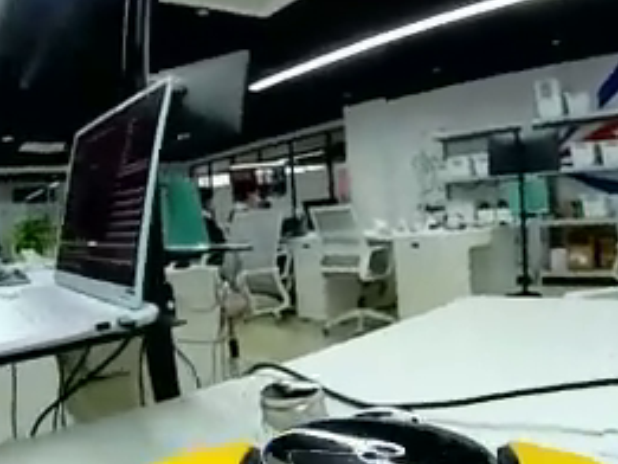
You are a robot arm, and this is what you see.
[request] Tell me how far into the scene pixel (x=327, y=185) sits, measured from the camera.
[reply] Approximately 5.43 metres
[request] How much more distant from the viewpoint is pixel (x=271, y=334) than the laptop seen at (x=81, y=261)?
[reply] Approximately 2.96 metres
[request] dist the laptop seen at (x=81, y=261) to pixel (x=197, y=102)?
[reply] Approximately 1.33 metres
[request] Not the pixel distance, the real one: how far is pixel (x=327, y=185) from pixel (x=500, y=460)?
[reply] Approximately 5.36 metres
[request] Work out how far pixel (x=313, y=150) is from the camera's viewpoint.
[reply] Approximately 5.47 metres
